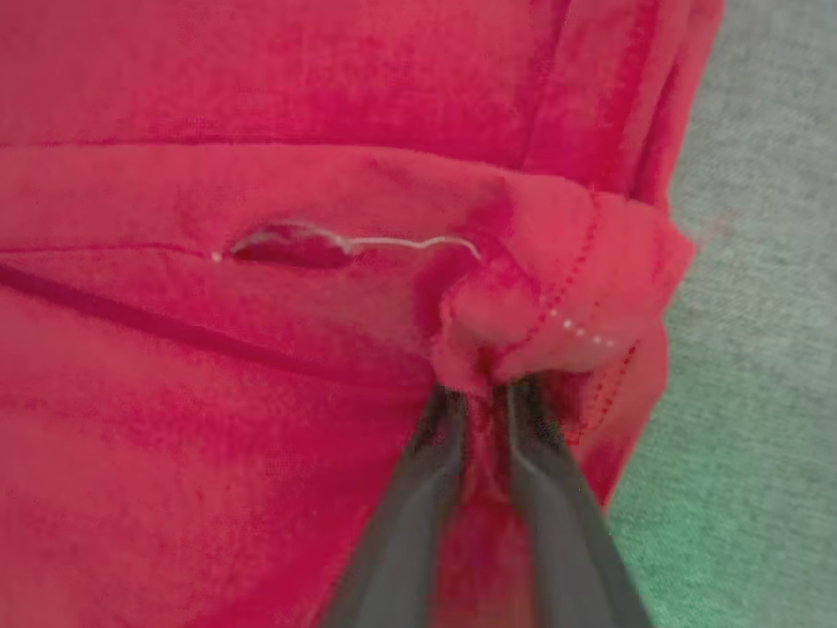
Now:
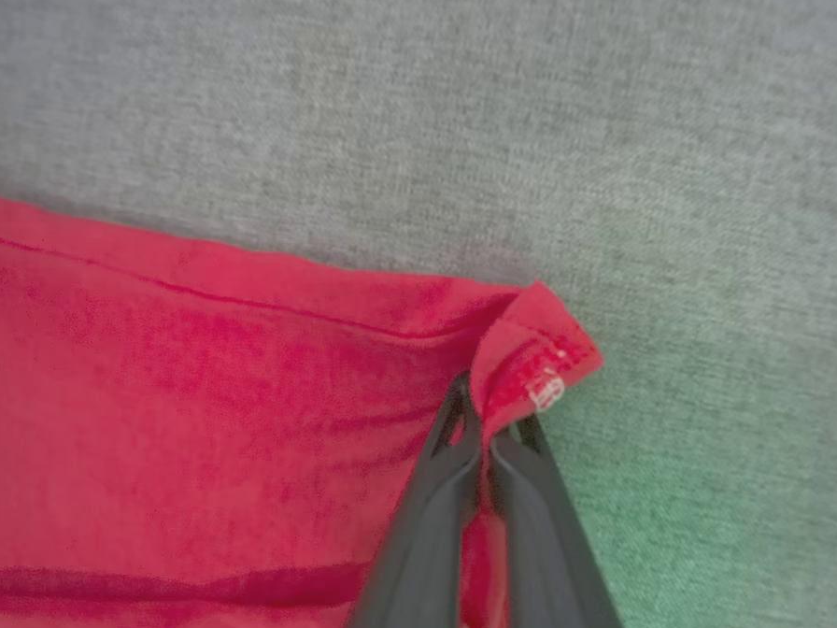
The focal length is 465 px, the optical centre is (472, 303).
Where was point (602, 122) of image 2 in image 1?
[716, 97]
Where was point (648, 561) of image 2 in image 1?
[740, 553]
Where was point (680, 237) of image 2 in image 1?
[790, 220]
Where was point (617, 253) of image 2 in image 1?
[726, 232]
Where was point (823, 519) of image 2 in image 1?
out of view
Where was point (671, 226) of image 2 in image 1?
[781, 208]
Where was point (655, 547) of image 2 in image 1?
[748, 539]
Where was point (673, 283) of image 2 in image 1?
[781, 266]
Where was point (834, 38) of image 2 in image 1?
out of view
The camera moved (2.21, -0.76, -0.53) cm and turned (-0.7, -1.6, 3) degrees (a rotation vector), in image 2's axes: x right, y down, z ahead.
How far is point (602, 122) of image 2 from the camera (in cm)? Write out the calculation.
Same point in image 1: (716, 97)
Lens distortion: small
Corrected for the turn = (716, 97) rotated by (0.7, 1.6, -3) degrees = (723, 74)
Disparity in x = 723 - 602 = 121 px
Pixels from centre = 723 - 472 = 251 px
Depth = (focal length * move right - pixels from centre * move ahead) / disparity = (465 * 2.21 - 251 * (-0.53)) / 121 = (1027.65 - (-133.03)) / 121 = 1160.68 / 121 = 9.6 cm
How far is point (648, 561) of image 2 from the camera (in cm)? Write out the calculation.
Same point in image 1: (740, 553)
Lens distortion: small
Corrected for the turn = (740, 553) rotated by (0.7, 1.6, -3) degrees = (769, 535)
Disparity in x = 769 - 648 = 121 px
Pixels from centre = 769 - 472 = 297 px
Depth = (focal length * move right - pixels from centre * move ahead) / disparity = (465 * 2.21 - 297 * (-0.53)) / 121 = (1027.65 - (-157.41)) / 121 = 1185.06 / 121 = 9.8 cm
